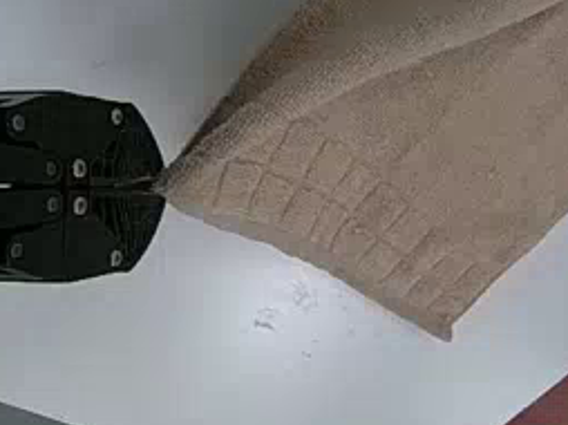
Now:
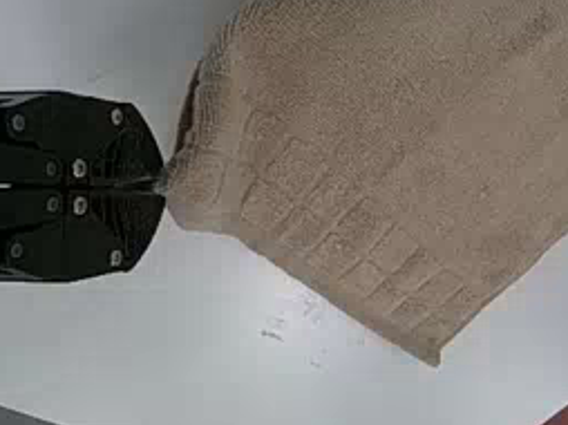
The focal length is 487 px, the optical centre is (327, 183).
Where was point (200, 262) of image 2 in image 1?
[195, 253]
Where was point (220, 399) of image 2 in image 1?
[211, 390]
